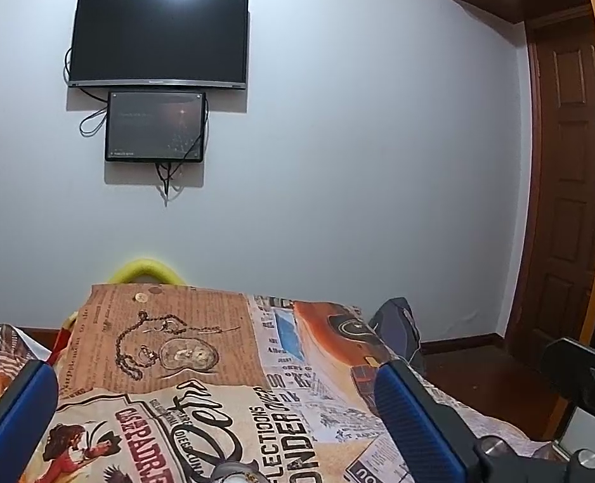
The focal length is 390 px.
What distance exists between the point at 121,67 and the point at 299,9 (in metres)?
0.85

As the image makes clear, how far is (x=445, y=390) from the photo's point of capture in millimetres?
1744

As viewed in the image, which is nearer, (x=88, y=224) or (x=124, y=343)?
(x=124, y=343)

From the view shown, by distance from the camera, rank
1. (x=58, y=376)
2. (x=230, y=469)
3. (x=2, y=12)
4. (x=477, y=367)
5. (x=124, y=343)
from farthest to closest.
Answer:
(x=477, y=367) > (x=2, y=12) > (x=124, y=343) > (x=58, y=376) > (x=230, y=469)

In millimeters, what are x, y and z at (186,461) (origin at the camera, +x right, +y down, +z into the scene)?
(-126, 272, 412)

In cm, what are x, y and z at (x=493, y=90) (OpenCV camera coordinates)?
(120.8, -88.0, 198.9)

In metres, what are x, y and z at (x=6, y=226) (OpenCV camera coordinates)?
(-1.251, -0.077, 1.347)

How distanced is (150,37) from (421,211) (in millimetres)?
1508

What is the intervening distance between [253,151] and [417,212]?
0.89 metres

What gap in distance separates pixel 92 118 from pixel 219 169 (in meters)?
0.58

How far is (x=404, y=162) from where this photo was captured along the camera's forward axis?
1865 millimetres

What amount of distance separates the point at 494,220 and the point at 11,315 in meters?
2.63

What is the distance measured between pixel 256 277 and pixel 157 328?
36.35 inches

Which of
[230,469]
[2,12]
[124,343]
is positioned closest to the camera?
[230,469]

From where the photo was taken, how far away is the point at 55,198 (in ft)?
4.62

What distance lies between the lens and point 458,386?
178.3 cm

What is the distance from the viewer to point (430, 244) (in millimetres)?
1999

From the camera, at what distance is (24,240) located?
4.551 ft

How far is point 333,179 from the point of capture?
5.793 ft

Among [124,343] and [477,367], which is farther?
[477,367]

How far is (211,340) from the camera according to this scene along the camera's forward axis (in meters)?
0.86

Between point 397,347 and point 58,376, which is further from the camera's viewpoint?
point 397,347

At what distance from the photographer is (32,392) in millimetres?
81
